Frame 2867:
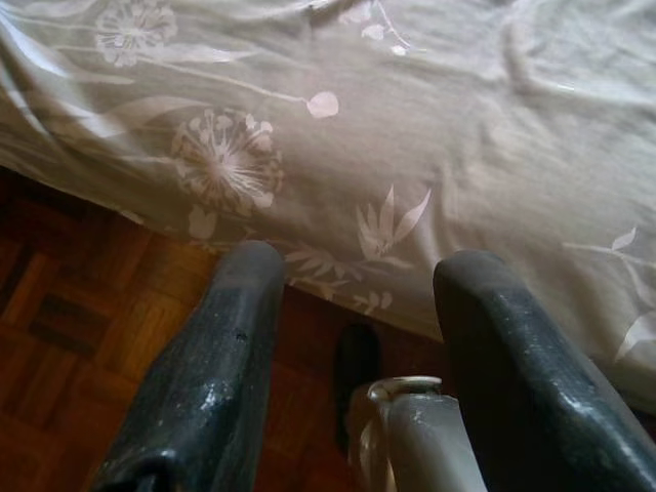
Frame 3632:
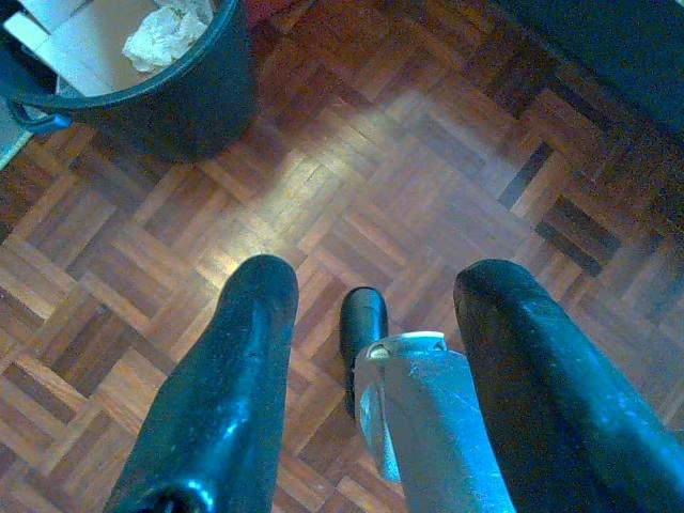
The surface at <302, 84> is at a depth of 67 centimeters.
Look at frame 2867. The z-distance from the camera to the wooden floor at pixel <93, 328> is 75 centimeters.
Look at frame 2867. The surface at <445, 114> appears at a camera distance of 28 centimeters.
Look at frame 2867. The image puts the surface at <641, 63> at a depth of 28 centimeters.
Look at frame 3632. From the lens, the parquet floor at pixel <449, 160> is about 66 centimeters away.
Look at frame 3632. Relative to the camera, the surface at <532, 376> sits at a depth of 7 centimeters.
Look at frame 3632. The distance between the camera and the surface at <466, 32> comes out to 68 centimeters.
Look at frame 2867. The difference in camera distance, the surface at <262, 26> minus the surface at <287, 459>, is -41 centimeters.
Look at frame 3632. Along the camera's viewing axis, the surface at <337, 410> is 63 centimeters out.
